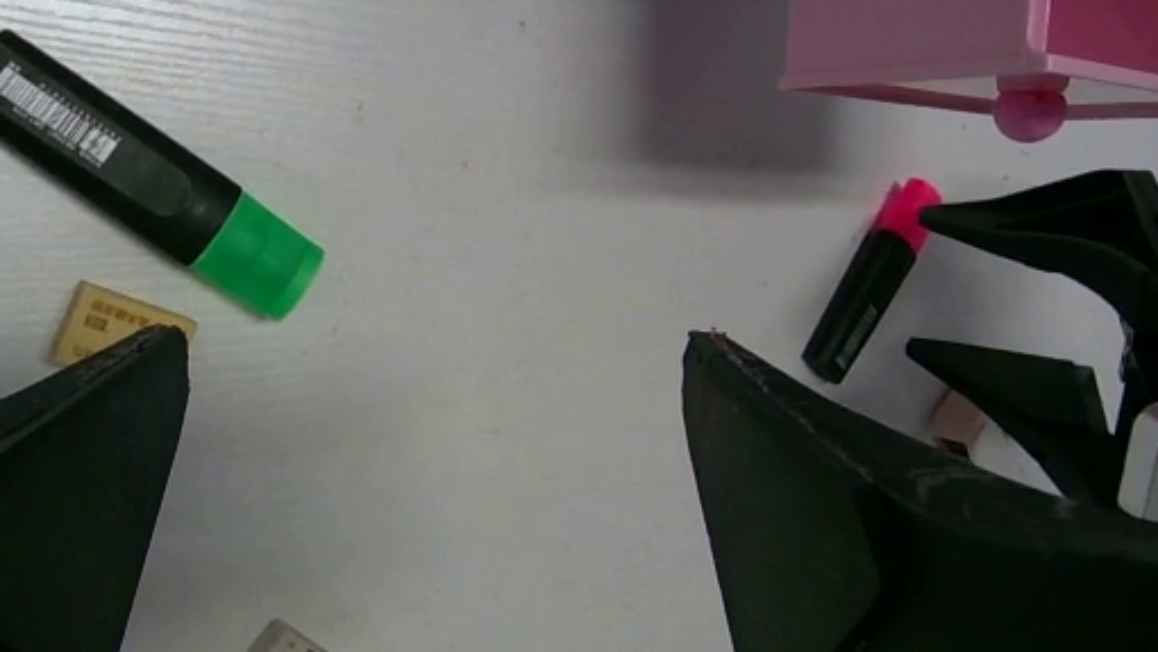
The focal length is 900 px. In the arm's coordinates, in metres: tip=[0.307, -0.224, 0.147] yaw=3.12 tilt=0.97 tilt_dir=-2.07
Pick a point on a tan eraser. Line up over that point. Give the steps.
Tan eraser: at (103, 314)
Going straight down, the gripper lands at: (193, 284)
Gap right in the picture ~ -0.028 m
Gap up in the picture ~ -0.006 m
Picture right, in the arm's axes = (cos(yaw), sin(yaw)) = (cos(3.12), sin(3.12)) = (-1.000, 0.022)
Picture up, in the arm's axes = (-sin(yaw), cos(yaw)) = (-0.022, -1.000)
Move = gap right * picture right + gap up * picture up = -0.028 * (-1.000, 0.022) + (-0.006) * (-0.022, -1.000) = (0.028, 0.005) m
New position = tip + move = (0.307, -0.224) + (0.028, 0.005) = (0.335, -0.219) m
Length of the move = sqrt(0.028**2 + 0.005**2) = 0.028 m
Lined up before the move (within 0.02 m)? 0.028 >= 0.02, so no
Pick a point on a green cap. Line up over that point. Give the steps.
Green cap: at (259, 262)
Going straight down, the gripper lands at: (193, 284)
Gap right in the picture ~ 0.014 m
Gap up in the picture ~ 0.006 m
Picture right, in the arm's axes = (cos(yaw), sin(yaw)) = (cos(3.12), sin(3.12)) = (-1.000, 0.022)
Picture up, in the arm's axes = (-sin(yaw), cos(yaw)) = (-0.022, -1.000)
Move = gap right * picture right + gap up * picture up = 0.014 * (-1.000, 0.022) + 0.006 * (-0.022, -1.000) = (-0.014, -0.006) m
New position = tip + move = (0.307, -0.224) + (-0.014, -0.006) = (0.293, -0.230) m
Length of the move = sqrt((-0.014)**2 + (-0.006)**2) = 0.015 m
Lined up before the move (within 0.02 m)? 0.015 < 0.02, so yes
